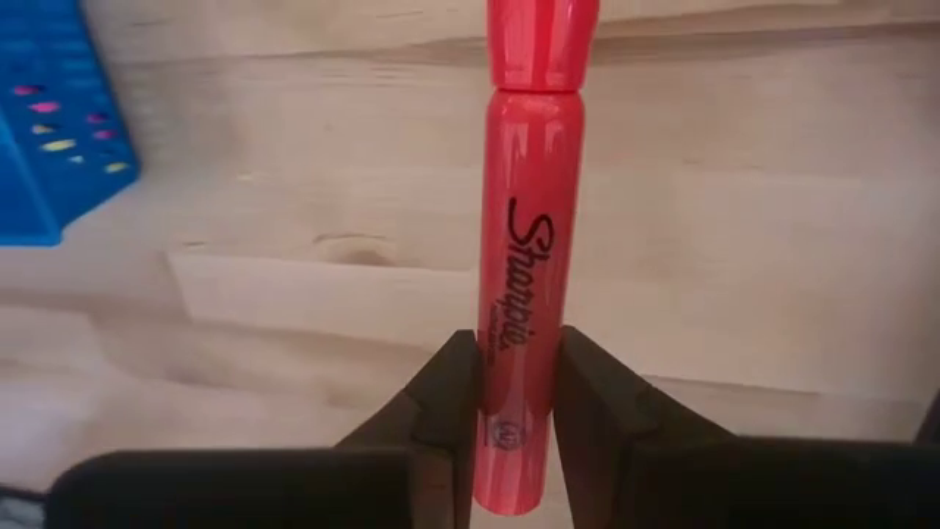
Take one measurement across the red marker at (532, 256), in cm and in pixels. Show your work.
Actual span ≈ 1.6 cm
Edge pixels: (480, 255), (568, 258)
Span in the image = √((568 − 480)² + (258 − 255)²) = 88 px
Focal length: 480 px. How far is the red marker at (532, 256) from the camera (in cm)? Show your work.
Distance = focal length × actual span ÷ span in the image = 480 × 1.6 ÷ 88 = 8.7 cm
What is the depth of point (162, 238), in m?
0.249
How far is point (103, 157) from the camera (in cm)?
20.6
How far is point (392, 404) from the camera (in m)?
0.069
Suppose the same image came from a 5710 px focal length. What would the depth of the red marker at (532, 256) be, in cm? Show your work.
Distance = focal length × actual span ÷ span in the image = 5710 × 1.6 ÷ 88 = 103.8 cm
